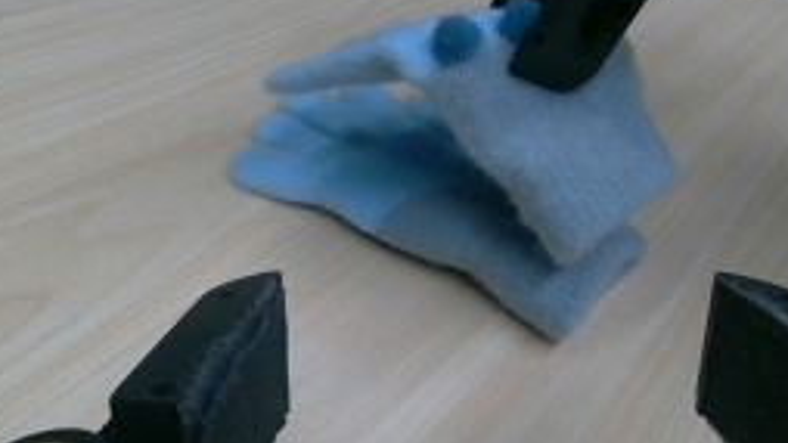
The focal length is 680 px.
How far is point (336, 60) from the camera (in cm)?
17.7
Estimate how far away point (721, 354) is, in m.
0.10
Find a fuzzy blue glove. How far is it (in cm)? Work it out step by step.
Location: (358, 153)
Edge pixels: (270, 113), (613, 280)
Apparent span = sqrt((613 - 270)^2 + (280 - 113)^2) = 381 px
Physical span ≈ 13.1 cm
Depth = focal length * physical span / apparent span = 680 * 13.1 / 381 = 23.4 cm
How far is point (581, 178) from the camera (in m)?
0.18
